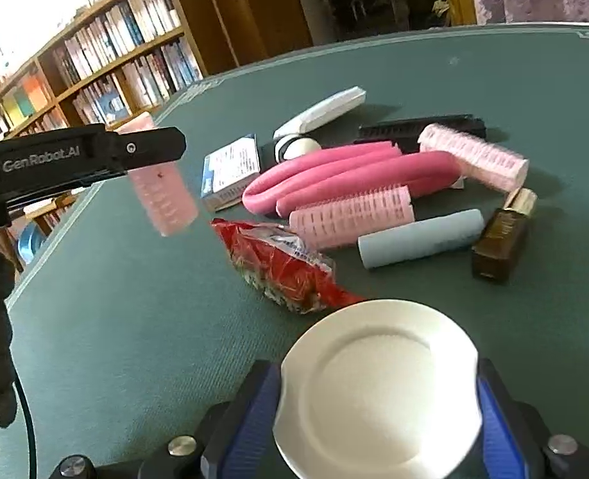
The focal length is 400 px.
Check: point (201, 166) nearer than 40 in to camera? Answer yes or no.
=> yes
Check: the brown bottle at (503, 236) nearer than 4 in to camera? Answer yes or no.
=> no
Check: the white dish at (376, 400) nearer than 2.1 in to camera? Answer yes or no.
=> no
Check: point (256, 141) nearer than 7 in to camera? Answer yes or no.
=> no
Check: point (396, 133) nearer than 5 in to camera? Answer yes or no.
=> no
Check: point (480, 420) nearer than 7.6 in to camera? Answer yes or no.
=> yes
